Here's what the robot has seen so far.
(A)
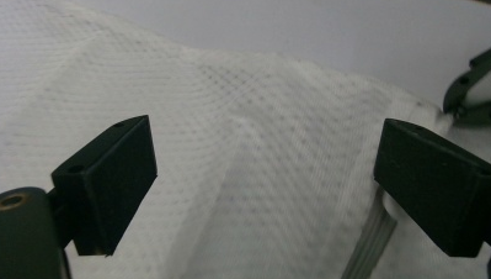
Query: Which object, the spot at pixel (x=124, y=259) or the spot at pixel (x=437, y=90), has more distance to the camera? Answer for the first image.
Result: The spot at pixel (x=437, y=90) is the farther one.
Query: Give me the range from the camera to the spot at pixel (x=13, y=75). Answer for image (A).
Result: I'd say 192 mm.
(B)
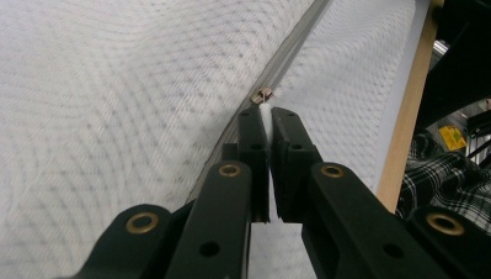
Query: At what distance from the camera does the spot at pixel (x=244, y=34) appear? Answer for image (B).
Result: Estimated at 148 mm.
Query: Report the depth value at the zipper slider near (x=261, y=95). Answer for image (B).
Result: About 151 mm from the camera.
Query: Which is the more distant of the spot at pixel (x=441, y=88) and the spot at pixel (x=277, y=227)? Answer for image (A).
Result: It would be the spot at pixel (x=441, y=88).
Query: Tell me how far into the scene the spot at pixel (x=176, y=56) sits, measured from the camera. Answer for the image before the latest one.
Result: The spot at pixel (x=176, y=56) sits about 203 mm away.
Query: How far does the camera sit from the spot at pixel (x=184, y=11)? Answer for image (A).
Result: 224 mm or so.
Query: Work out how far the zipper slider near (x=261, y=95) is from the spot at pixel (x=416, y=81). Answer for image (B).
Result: Just about 179 mm.
